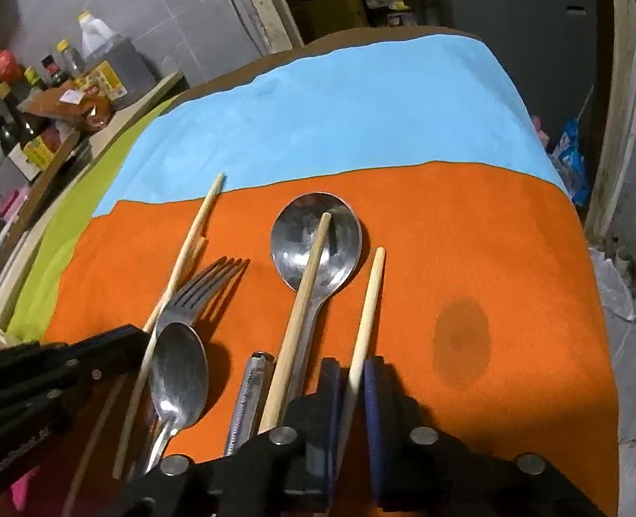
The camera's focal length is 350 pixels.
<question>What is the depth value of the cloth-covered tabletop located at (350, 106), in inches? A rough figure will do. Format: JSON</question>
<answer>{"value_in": 9}</answer>
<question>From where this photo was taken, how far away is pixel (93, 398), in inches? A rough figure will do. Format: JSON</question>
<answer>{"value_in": 6}</answer>
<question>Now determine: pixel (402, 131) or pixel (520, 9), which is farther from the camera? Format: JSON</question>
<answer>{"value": "pixel (520, 9)"}</answer>
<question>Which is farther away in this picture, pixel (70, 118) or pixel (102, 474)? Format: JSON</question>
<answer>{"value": "pixel (70, 118)"}</answer>
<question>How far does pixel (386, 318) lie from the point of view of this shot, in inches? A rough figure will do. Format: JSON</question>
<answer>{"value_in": 5}</answer>
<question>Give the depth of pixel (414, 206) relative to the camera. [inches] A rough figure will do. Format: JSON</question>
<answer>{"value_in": 6}</answer>
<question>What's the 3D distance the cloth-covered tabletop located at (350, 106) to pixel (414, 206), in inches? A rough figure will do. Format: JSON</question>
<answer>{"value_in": 4}</answer>
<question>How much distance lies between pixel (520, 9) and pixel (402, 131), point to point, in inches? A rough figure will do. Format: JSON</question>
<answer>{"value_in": 36}</answer>
